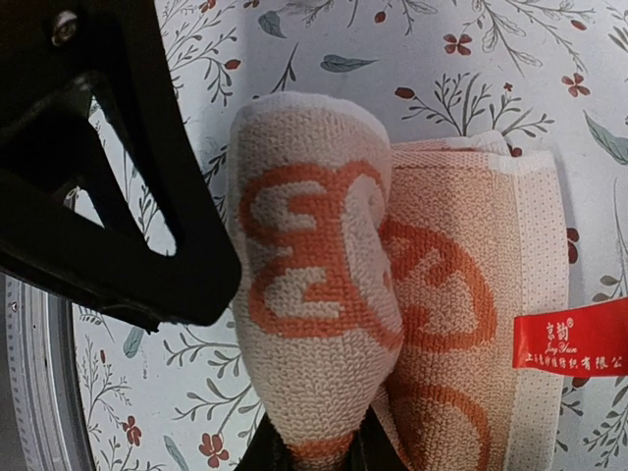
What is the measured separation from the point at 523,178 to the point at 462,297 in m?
0.047

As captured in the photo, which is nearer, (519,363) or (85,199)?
(519,363)

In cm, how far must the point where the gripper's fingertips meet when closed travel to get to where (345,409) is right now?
3.3

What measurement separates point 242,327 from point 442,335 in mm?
59

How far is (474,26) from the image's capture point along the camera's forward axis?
12.0 cm

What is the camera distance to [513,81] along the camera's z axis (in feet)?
0.361

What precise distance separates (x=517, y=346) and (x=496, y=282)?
0.072 ft

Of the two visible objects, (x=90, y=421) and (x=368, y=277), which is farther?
(x=90, y=421)

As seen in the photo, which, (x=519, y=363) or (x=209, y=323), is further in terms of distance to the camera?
(x=519, y=363)

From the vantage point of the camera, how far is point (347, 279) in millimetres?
68

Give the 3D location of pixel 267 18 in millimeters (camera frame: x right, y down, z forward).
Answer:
(-28, -126, 167)

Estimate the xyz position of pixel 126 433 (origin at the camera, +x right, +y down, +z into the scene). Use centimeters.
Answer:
(-11.2, 11.8, 15.2)

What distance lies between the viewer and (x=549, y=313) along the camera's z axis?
0.266ft

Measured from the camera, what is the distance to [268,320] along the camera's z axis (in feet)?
0.228

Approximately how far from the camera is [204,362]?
0.457 feet

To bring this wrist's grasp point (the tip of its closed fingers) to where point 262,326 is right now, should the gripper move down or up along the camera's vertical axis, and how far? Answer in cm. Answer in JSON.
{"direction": "up", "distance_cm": 3.2}

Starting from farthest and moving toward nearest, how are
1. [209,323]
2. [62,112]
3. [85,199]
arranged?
1. [85,199]
2. [62,112]
3. [209,323]

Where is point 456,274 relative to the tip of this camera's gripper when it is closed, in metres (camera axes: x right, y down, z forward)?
(0.042, -0.040, 0.003)

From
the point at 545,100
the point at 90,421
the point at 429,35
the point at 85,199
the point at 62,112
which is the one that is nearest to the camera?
the point at 62,112

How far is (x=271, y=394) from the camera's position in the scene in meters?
0.066

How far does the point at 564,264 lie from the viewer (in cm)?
8.9

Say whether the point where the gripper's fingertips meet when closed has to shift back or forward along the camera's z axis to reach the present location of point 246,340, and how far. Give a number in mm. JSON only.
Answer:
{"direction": "back", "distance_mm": 20}

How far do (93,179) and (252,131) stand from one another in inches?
2.73

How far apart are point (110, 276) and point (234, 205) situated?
1.45 inches

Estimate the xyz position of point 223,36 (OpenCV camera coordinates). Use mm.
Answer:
(-57, -122, 178)

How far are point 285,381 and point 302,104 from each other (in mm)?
65

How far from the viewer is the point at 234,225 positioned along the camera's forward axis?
79 mm
